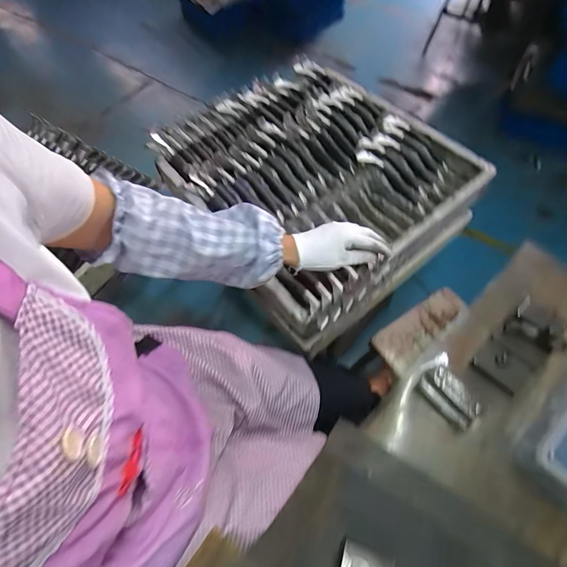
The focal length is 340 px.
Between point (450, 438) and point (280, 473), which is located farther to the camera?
point (280, 473)

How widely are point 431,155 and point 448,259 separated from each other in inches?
25.09

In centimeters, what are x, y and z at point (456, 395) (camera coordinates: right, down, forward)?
(20.1, 13.0, 39.5)

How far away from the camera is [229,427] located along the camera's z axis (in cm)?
49.3

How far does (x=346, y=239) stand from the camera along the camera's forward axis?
1.538 ft

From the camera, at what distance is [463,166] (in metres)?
0.76

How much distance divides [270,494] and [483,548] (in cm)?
24.7

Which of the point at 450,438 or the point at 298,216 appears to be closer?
the point at 450,438

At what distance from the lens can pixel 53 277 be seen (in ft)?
0.87

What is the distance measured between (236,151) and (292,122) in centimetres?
15.5

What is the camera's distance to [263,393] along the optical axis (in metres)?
0.54

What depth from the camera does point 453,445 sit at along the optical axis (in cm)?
42.2

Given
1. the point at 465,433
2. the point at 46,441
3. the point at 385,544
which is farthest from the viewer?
the point at 465,433

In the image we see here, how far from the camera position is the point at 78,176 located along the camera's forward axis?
1.155 feet

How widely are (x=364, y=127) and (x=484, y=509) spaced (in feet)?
2.51

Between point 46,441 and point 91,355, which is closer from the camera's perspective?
point 46,441

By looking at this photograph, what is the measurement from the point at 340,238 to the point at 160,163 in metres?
0.54

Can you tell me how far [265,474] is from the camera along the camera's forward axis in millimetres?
467

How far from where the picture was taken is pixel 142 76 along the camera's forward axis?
2.27 meters

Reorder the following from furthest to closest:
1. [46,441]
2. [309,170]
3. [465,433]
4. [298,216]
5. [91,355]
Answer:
1. [309,170]
2. [298,216]
3. [465,433]
4. [91,355]
5. [46,441]

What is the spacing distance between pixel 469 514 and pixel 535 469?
0.287 ft

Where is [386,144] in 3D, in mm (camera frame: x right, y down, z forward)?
(234, -316, 774)

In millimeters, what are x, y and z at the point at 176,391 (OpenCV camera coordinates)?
(-137, 137, 443)
